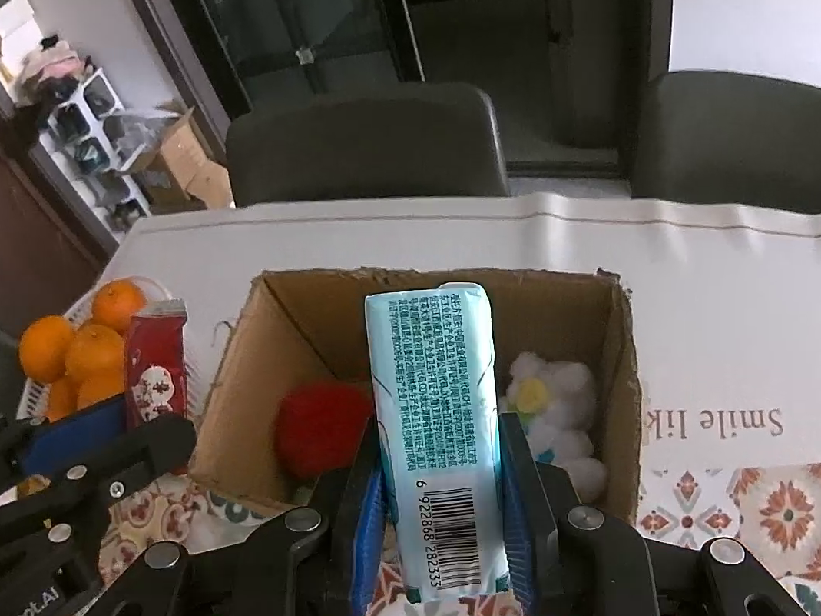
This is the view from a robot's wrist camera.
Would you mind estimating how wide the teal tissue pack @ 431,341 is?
2.4 cm.

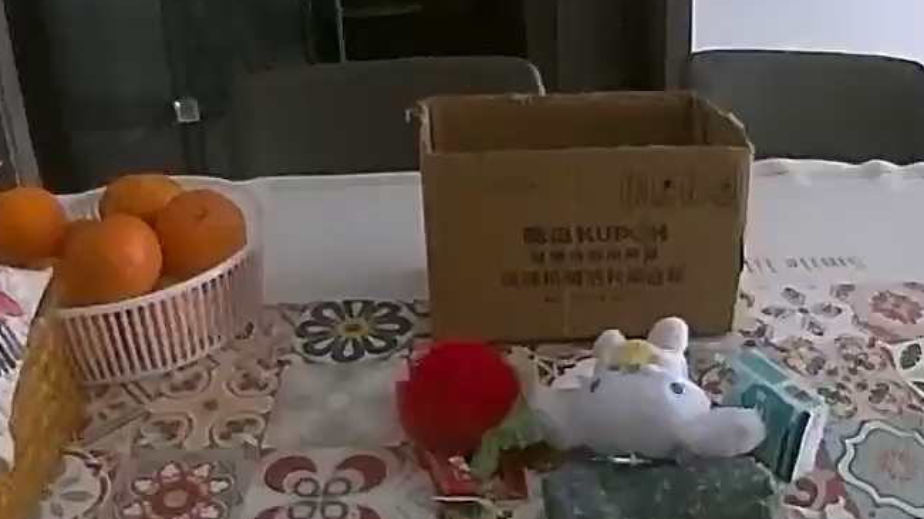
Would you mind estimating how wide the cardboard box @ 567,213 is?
22.9 cm.

